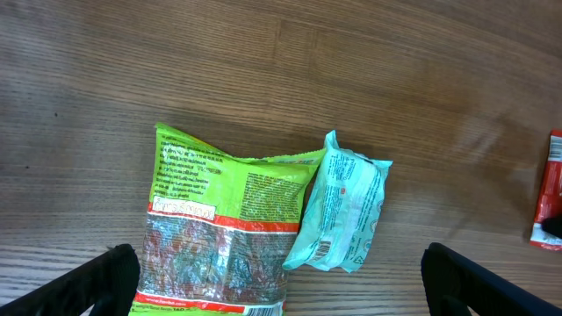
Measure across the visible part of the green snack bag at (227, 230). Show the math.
Actual span ≈ 12.4 cm
Edge pixels: (147, 219), (294, 240)
Apparent span = √((294 − 147)² + (240 − 219)²) = 148 px
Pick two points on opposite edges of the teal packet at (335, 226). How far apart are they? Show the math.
Actual span ≈ 11.1 cm
Edge pixels: (321, 270), (360, 154)
Apparent span = √((360 − 321)² + (270 − 154)²) = 122 px
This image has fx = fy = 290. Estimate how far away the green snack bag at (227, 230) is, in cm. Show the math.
Distance = focal length × actual span ÷ apparent span = 290 × 12.4 ÷ 148 = 24.3 cm
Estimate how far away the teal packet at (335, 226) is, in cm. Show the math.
Distance = focal length × actual span ÷ apparent span = 290 × 11.1 ÷ 122 = 26.4 cm
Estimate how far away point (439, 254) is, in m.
0.086
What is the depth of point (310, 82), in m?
0.275
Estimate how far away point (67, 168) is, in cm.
22.4
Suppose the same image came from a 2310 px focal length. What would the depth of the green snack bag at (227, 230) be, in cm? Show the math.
Distance = focal length × actual span ÷ apparent span = 2310 × 12.4 ÷ 148 = 193.5 cm
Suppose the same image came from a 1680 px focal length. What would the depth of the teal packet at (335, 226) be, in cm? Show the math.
Distance = focal length × actual span ÷ apparent span = 1680 × 11.1 ÷ 122 = 152.9 cm
